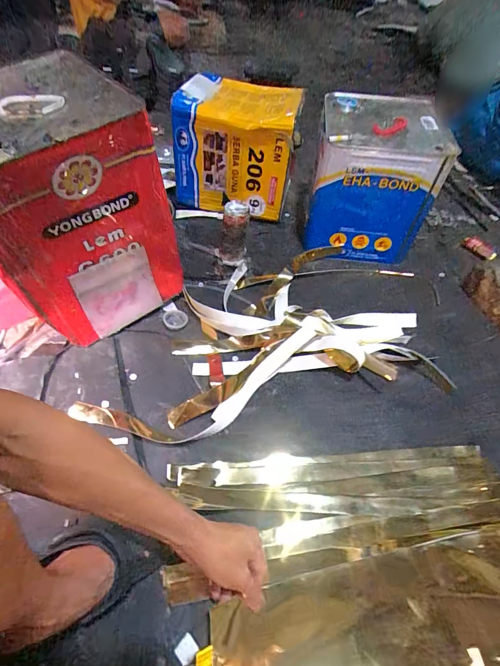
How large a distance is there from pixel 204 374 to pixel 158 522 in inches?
11.45

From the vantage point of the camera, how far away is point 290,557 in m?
0.485

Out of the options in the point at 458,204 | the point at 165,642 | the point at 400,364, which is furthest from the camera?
the point at 458,204

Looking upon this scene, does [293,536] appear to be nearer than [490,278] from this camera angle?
Yes

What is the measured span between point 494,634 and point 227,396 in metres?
0.458

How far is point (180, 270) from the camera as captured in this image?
719 mm

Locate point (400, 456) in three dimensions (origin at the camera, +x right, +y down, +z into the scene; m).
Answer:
(0.242, 0.199, 0.570)

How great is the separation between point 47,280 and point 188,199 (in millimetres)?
465

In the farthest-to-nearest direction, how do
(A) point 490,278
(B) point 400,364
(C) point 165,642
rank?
(A) point 490,278, (B) point 400,364, (C) point 165,642

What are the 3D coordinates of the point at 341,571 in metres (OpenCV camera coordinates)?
(0.119, 0.311, 0.461)

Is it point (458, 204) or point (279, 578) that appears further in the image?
point (458, 204)

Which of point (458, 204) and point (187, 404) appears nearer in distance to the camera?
point (187, 404)

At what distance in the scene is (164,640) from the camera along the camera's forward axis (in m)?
0.440

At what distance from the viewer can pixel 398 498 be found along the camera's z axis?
531 millimetres

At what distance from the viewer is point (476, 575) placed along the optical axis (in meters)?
0.457

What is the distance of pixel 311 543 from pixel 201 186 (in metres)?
0.757

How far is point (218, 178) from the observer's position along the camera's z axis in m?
0.809

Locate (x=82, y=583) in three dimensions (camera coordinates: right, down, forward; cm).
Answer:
(-18.5, 27.8, 39.1)

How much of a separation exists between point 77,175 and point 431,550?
670mm

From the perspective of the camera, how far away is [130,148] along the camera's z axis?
45.3 cm

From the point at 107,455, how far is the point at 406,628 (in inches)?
16.23

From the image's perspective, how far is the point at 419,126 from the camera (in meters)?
0.672

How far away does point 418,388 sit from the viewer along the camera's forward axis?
624 millimetres
